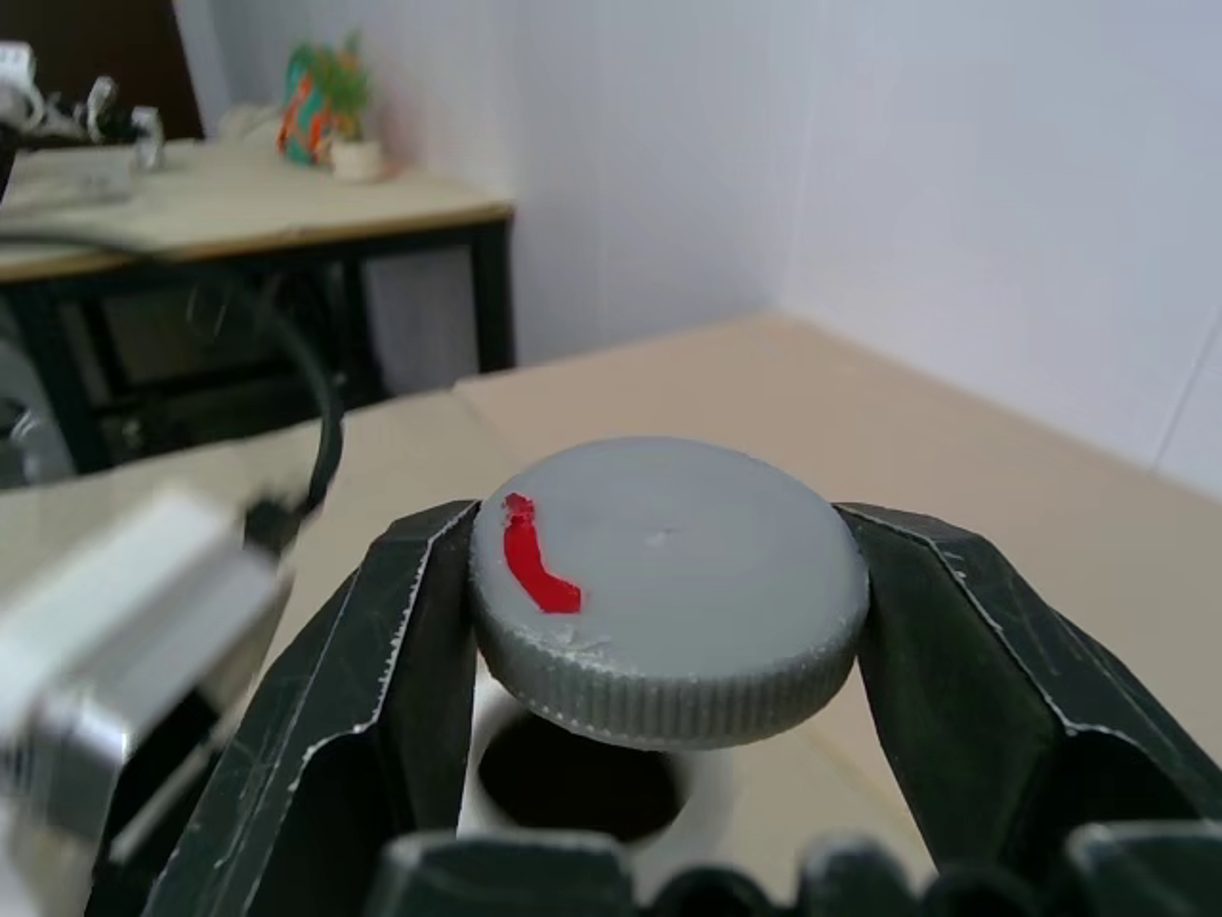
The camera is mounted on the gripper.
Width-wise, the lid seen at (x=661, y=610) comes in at 4.4 cm.
